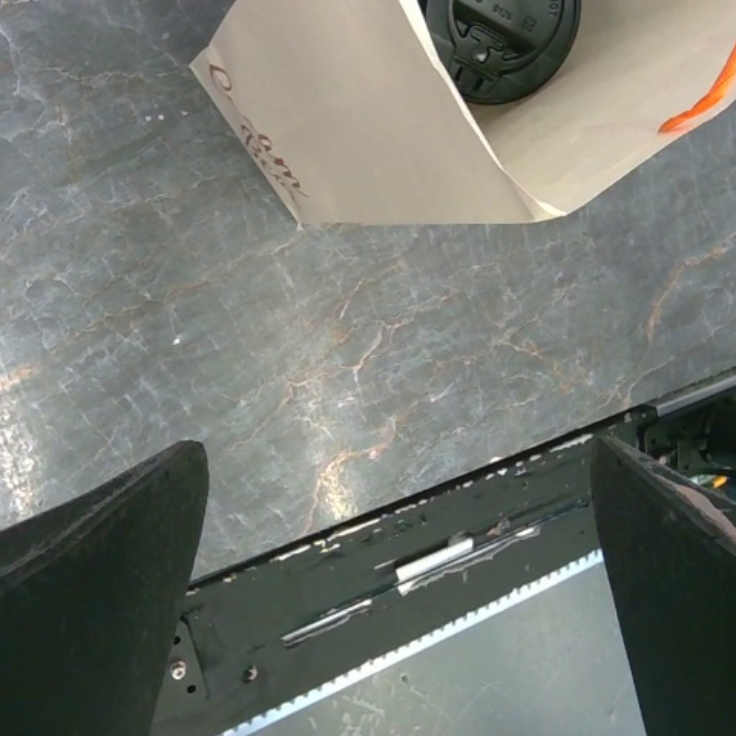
[request] fingertips to the paper bag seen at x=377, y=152, forward component along the approach axis only?
[reply] About 5.8 inches, forward only.
[request] Lateral shift needed to align the end effector with the paper bag?
[reply] Approximately 0.3 inches to the left.
